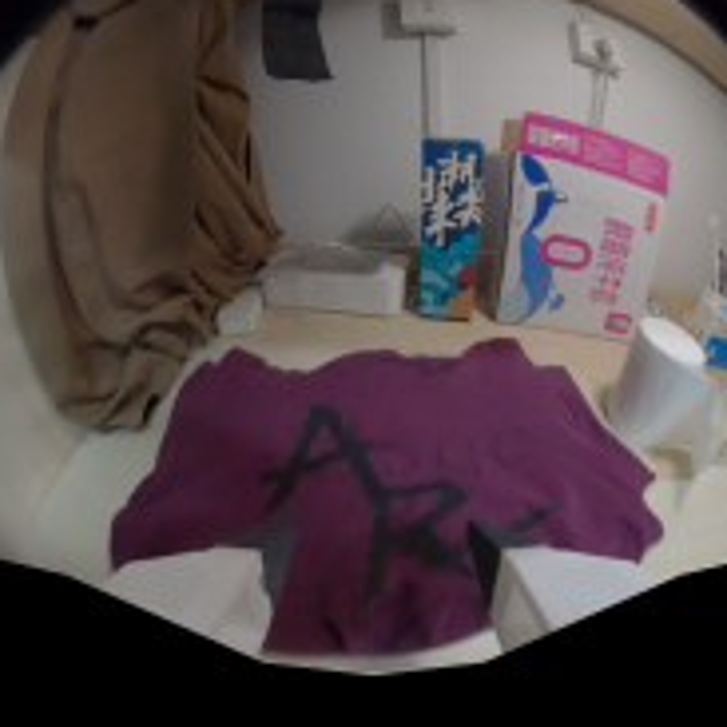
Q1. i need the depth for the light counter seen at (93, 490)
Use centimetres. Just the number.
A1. 22.9

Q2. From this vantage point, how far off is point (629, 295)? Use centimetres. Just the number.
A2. 35.5

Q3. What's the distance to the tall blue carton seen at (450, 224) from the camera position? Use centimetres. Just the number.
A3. 36.9

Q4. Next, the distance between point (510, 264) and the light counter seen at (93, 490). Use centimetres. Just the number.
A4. 51.5

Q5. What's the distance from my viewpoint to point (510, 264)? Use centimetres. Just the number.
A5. 38.4

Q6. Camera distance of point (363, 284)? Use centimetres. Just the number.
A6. 43.4

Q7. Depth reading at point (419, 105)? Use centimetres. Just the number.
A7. 43.1

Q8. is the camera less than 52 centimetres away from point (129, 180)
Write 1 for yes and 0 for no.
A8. 1

